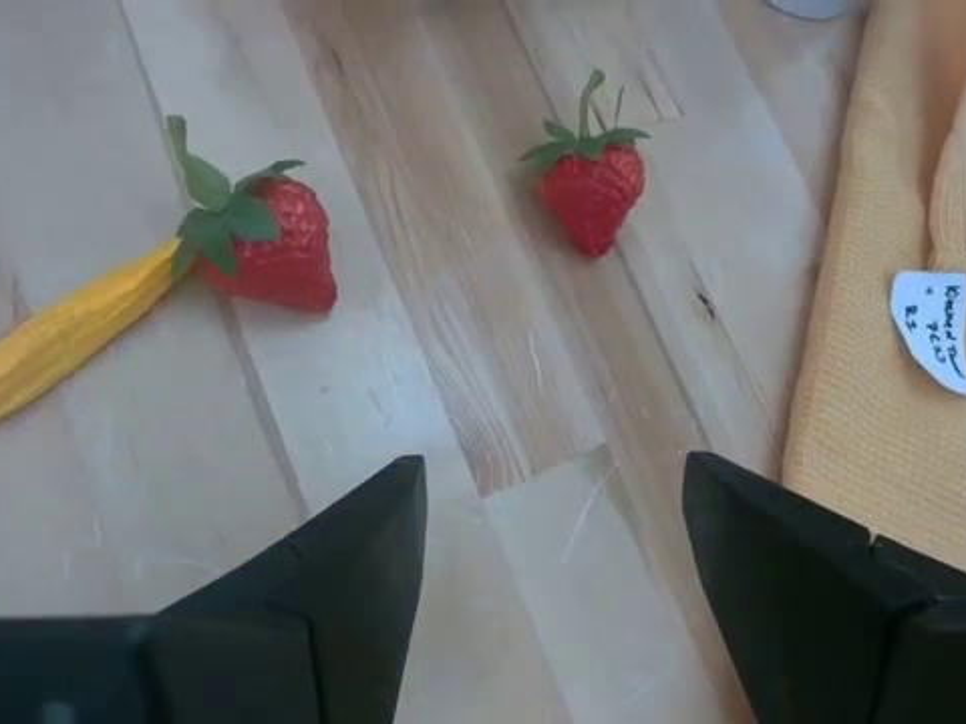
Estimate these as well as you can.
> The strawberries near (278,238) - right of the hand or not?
No
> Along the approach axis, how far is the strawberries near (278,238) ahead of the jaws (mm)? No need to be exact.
55mm
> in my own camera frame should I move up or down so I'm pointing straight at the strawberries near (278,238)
Up
